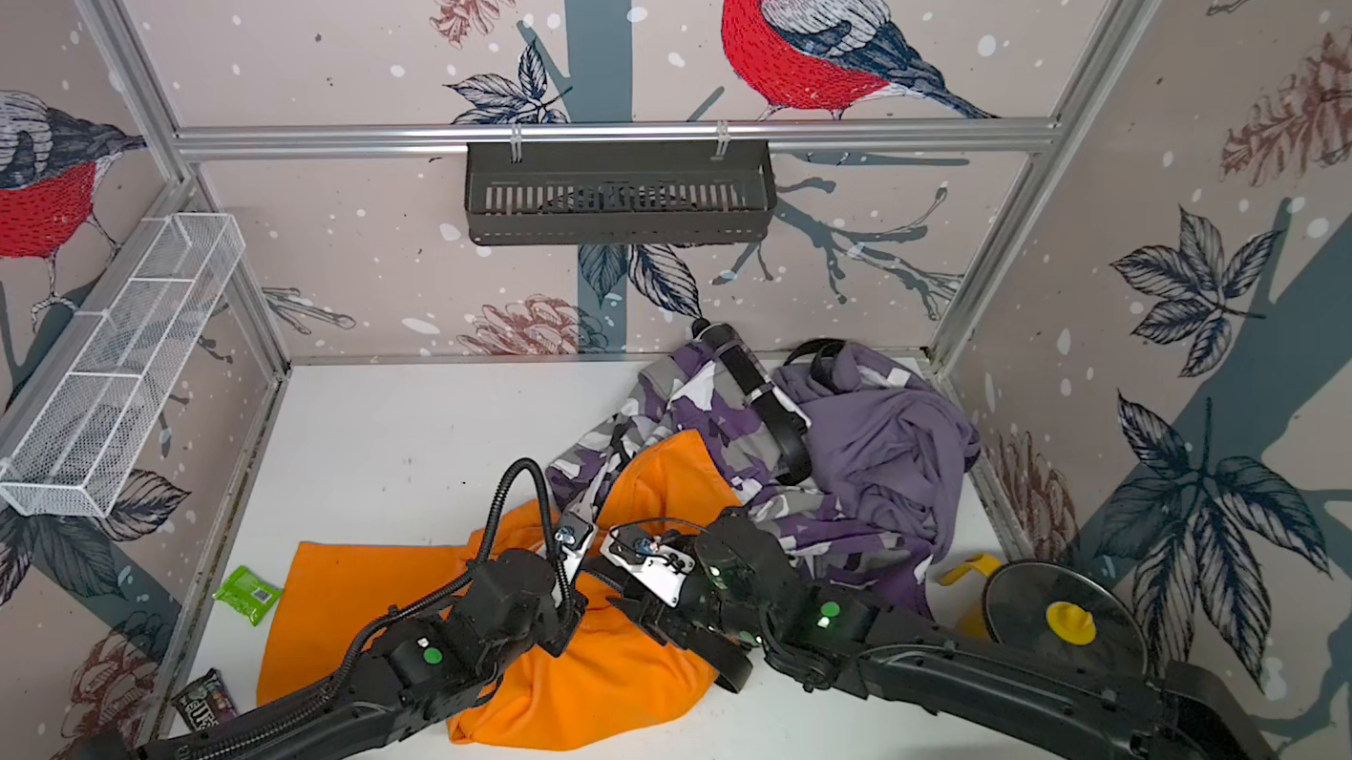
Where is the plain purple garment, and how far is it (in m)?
(893, 454), 1.013 m
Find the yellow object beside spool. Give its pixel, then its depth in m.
(985, 564), 0.849 m
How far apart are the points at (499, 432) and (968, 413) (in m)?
0.805
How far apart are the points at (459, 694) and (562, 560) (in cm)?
15.3
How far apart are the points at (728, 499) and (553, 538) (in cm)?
38.2
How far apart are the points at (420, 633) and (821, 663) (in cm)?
33.4
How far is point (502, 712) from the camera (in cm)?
76.0
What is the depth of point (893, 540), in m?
0.916
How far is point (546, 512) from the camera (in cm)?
66.0
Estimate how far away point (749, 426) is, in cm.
102.4
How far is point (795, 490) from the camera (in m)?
0.971
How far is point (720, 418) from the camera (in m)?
1.060
